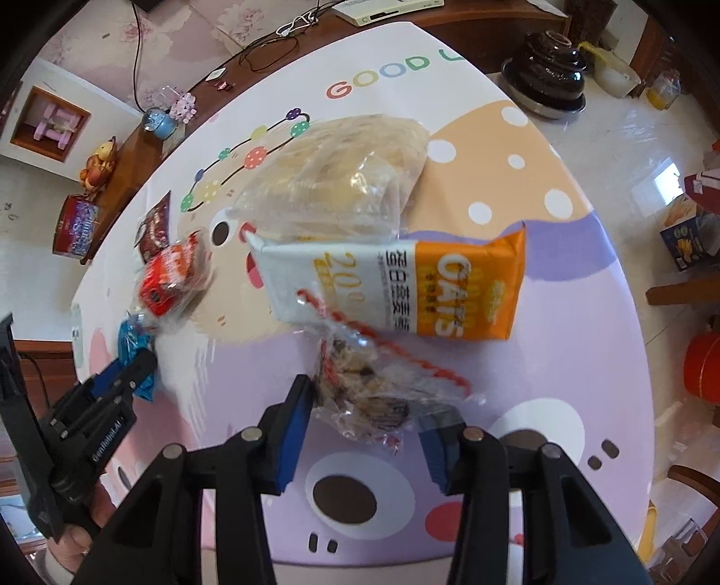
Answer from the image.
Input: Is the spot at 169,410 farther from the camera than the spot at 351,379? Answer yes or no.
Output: Yes
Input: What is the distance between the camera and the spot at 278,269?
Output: 11.4 cm
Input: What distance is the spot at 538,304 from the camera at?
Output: 11.4 cm
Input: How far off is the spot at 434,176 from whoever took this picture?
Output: 13.1 cm
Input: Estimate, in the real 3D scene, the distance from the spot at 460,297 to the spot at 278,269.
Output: 7.5 cm
